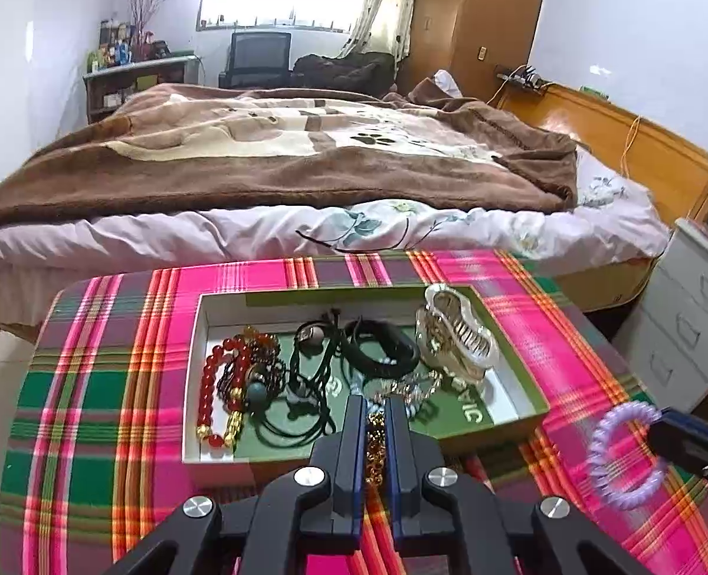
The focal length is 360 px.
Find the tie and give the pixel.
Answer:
(625, 457)

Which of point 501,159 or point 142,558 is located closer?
point 142,558

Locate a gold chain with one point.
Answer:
(376, 440)

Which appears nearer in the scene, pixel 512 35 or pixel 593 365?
pixel 593 365

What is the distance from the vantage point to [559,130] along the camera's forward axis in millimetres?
1533

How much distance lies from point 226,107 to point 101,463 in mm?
1216

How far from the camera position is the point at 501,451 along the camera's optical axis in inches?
8.92

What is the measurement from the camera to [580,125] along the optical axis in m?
1.394

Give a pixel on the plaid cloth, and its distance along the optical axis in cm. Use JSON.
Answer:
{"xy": [105, 370], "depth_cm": 23.7}

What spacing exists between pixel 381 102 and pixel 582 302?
146.0cm

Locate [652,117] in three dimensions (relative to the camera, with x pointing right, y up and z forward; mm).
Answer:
(1279, 786, 1052)

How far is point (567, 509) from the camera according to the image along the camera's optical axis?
5.6 centimetres

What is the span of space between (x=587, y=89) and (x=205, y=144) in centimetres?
176.5

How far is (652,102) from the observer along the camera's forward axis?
3.390ft

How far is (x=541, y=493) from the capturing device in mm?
198

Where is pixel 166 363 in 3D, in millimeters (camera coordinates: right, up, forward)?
(-149, -57, 254)

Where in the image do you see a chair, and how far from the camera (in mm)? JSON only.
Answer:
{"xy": [259, 55], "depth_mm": 2093}

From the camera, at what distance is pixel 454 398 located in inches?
10.35

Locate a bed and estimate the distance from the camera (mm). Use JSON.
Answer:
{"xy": [264, 157], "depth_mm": 771}

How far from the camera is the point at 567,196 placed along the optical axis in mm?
849

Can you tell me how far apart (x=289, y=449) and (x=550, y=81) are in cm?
222.5

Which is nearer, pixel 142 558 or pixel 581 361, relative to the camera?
pixel 142 558

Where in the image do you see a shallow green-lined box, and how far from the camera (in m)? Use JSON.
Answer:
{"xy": [507, 400], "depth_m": 0.265}
